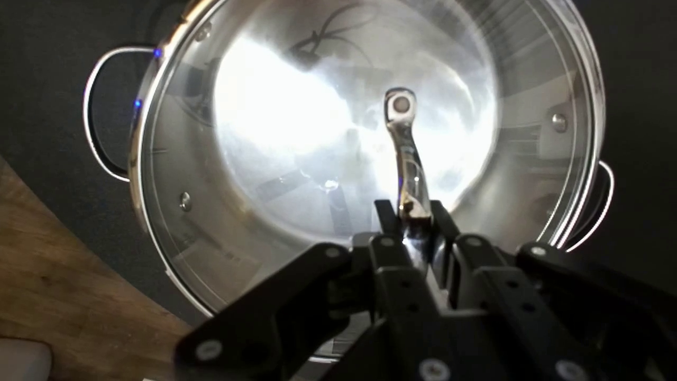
Operator: What's the range from the camera to point (494,174)? A rough figure will do.
Robot: ~24 cm
Operator: Checking: how far is point (61,121) from my camera right now? A rough figure will do.
Robot: ~30 cm
Operator: How far back from the lens is point (137,249)? A rough figure will do.
Robot: ~36 cm
Operator: Estimate depth: point (629,214). A rough figure will do.
Robot: ~38 cm
Operator: Point (451,283) is how far from point (61,121)? A rough figure will do.
Robot: ~31 cm
Operator: Need to know the nearer one: point (651,214) or point (451,283).
Robot: point (451,283)
